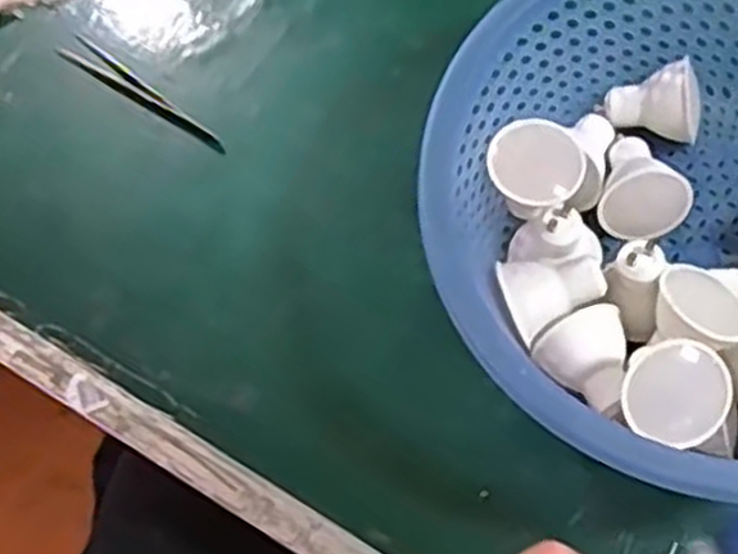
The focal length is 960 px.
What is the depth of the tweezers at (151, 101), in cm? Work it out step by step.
Edge pixels: (61, 48), (225, 151)
Actual size across the line of sight ≈ 11.4 cm
Size in the image = √((225 − 61)² + (151 − 48)²) = 194 px
Distance from the camera = focal length × actual size ÷ size in the image = 960 × 11.4 ÷ 194 = 56.4 cm
